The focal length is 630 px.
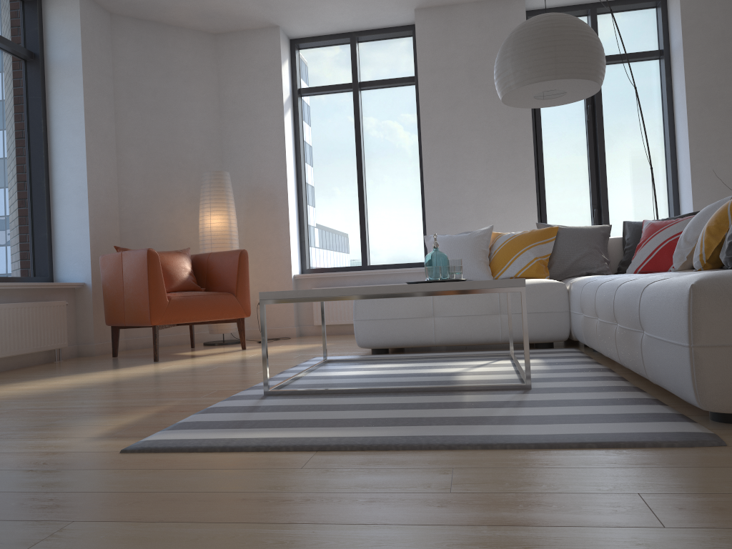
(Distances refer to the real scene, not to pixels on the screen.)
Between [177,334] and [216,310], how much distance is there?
4.26ft

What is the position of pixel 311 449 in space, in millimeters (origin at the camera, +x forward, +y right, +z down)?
(1745, -151, 481)

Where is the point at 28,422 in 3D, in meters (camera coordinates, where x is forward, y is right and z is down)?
(2.38, -1.27, 0.56)

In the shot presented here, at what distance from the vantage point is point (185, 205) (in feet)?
19.5

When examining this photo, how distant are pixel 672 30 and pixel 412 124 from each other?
8.18 ft

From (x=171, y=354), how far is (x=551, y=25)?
350 centimetres

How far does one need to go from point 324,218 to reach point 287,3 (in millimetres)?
2038

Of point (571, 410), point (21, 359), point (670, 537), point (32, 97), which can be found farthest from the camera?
point (32, 97)

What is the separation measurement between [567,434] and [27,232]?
4.77 meters

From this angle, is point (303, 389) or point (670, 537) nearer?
point (670, 537)

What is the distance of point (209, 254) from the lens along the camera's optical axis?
5.23 m

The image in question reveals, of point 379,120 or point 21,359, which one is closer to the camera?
point 21,359

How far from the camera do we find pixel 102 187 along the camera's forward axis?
212 inches

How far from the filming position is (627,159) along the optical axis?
6.00 m

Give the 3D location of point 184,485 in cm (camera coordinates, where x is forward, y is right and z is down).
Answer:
(148, -43, 49)

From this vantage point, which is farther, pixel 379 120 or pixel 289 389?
pixel 379 120

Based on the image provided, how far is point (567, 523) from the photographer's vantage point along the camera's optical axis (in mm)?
1136

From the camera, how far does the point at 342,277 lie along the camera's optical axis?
20.1ft

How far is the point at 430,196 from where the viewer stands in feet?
19.2

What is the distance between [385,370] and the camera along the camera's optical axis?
323 cm

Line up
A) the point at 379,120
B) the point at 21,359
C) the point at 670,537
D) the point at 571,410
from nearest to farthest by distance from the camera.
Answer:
the point at 670,537, the point at 571,410, the point at 21,359, the point at 379,120

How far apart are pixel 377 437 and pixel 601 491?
68 cm

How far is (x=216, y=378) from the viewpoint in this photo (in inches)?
133
